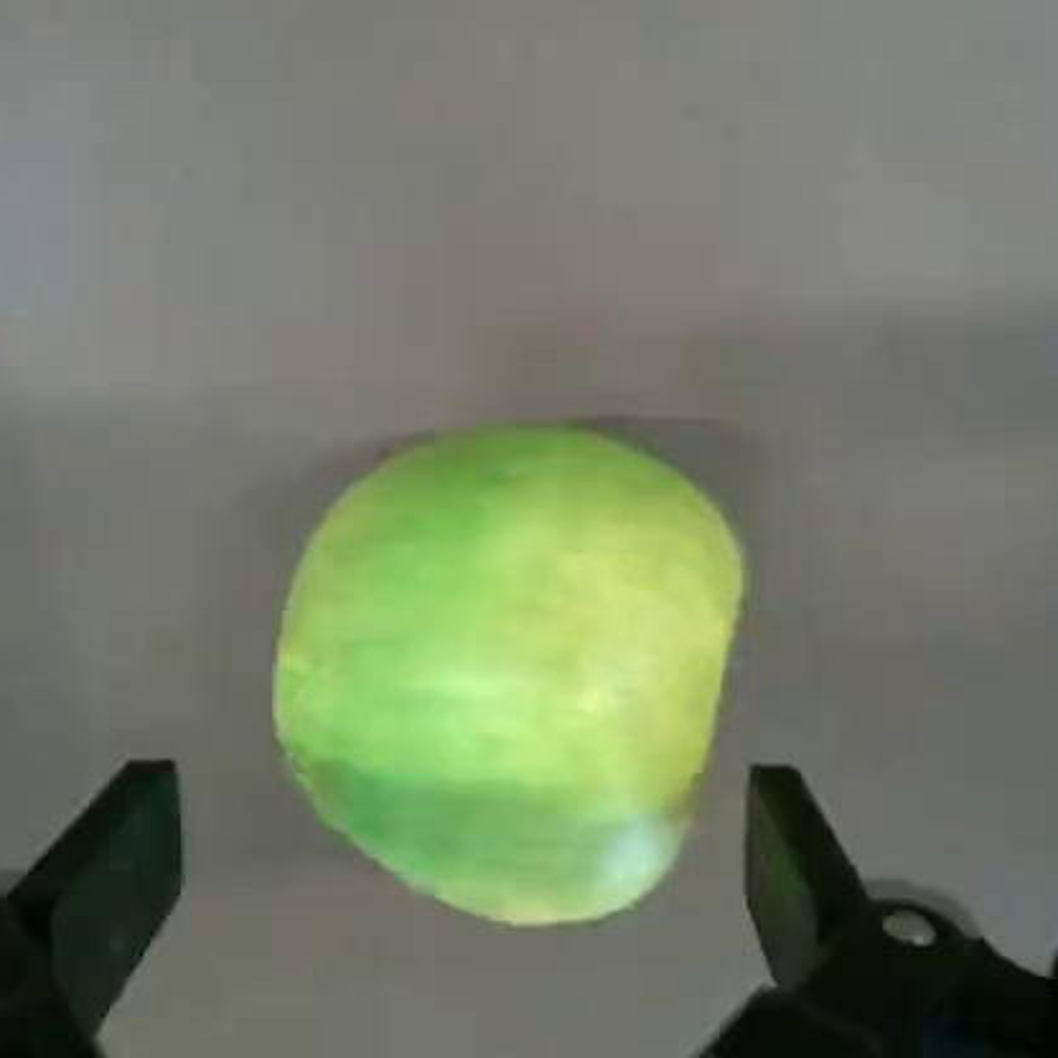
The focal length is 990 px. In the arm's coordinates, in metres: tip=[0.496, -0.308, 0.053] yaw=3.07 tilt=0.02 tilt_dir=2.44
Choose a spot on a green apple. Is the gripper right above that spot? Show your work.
Green apple: pixel (509, 672)
Going straight down, the gripper lands at: (468, 781)
Gap right in the image: about 0.006 m
Gap up in the image: about 0.025 m
Image right, in the arm's axes = (cos(yaw), sin(yaw)) = (cos(3.07), sin(3.07)) = (-0.997, 0.072)
Image up, in the arm's axes = (-sin(yaw), cos(yaw)) = (-0.072, -0.997)
Move = gap right * image right + gap up * image up = 0.006 * (-0.997, 0.072) + 0.025 * (-0.072, -0.997) = (-0.008, -0.024) m
Target = tip + move = (0.496, -0.308) + (-0.008, -0.024) = (0.488, -0.332) m
Distance to move = sqrt((-0.008)^2 + (-0.024)^2) = 0.025 m
Lined up (within 0.02 m)? 0.025 >= 0.02, so no
